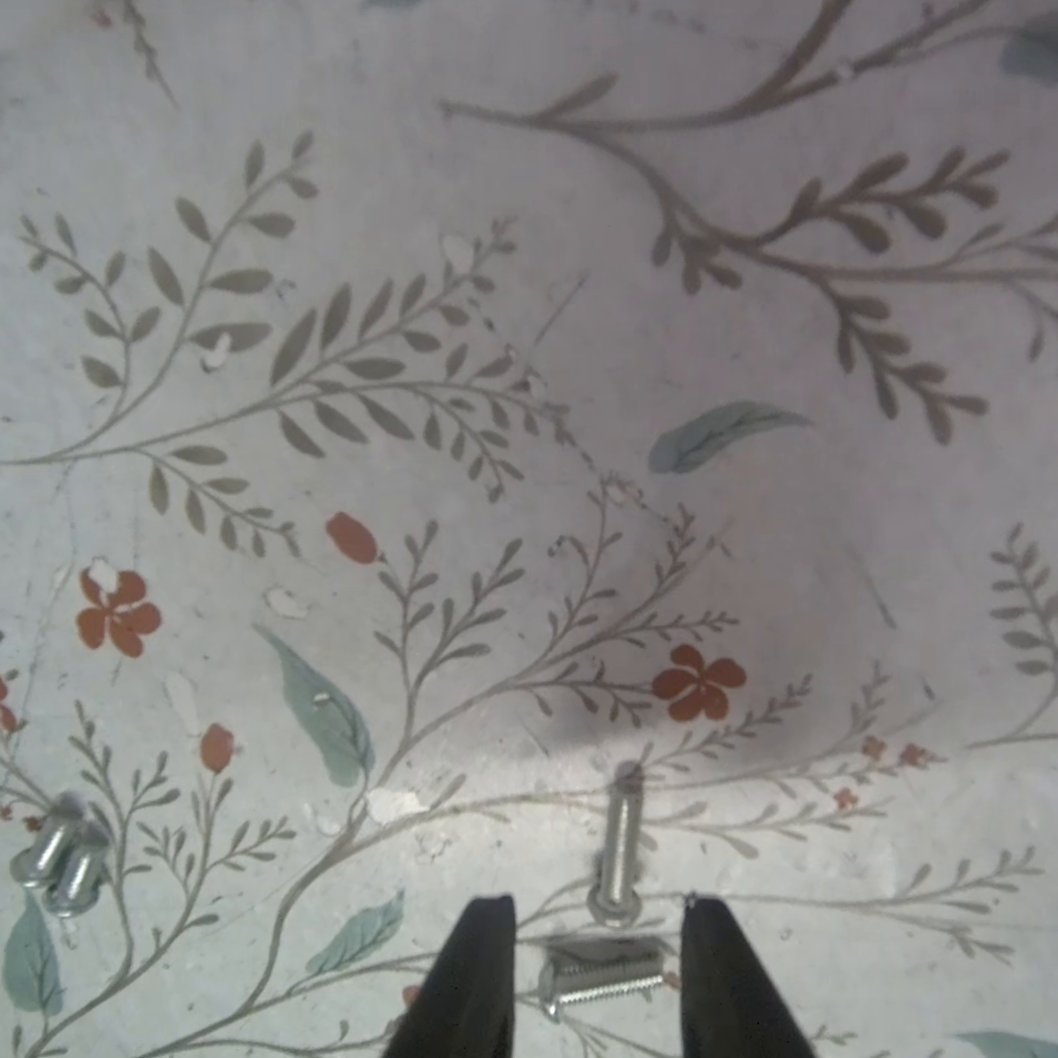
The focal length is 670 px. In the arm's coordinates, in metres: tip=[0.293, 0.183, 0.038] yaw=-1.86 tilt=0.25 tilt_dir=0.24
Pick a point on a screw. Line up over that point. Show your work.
Screw: pixel (612, 897)
Where the gripper would land: (617, 816)
Gap right in the image ≈ 0.000 m
Gap up in the image ≈ -0.017 m
Image right, in the arm's axes = (cos(yaw), sin(yaw)) = (cos(-1.86), sin(-1.86)) = (-0.285, -0.958)
Image up, in the arm's axes = (-sin(yaw), cos(yaw)) = (0.958, -0.285)
Move = gap right × image right + gap up × image up = 0.000 × (-0.285, -0.958) + (-0.017) × (0.958, -0.285) = (-0.016, 0.005) m
Target = tip + move = (0.293, 0.183) + (-0.016, 0.005) = (0.277, 0.188) m
Length of the move = √((-0.016)² + 0.005²) = 0.017 m
Lined up before the move (within 0.02 m)? 0.017 < 0.02, so yes
